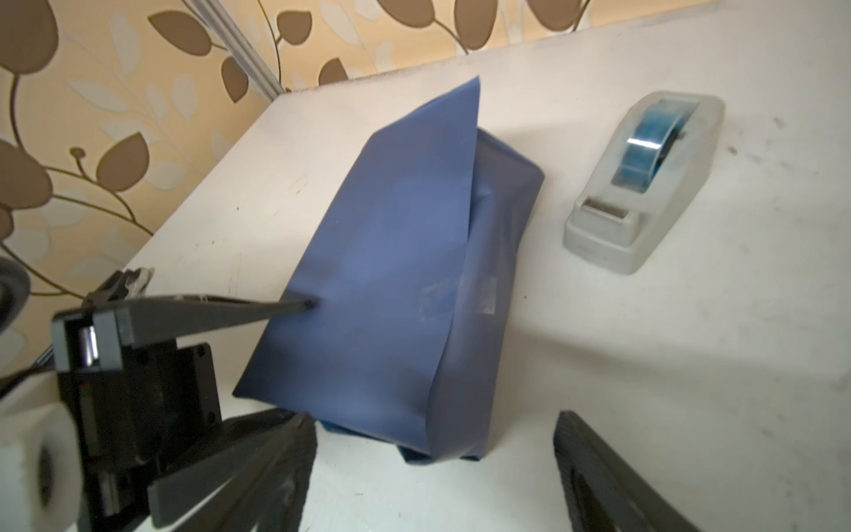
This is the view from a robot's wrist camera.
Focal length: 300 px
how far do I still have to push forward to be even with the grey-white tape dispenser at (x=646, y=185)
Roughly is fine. 5 in
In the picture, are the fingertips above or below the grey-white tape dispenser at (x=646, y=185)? below
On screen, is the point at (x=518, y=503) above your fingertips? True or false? false
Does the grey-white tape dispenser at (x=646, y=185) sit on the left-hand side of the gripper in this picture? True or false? false
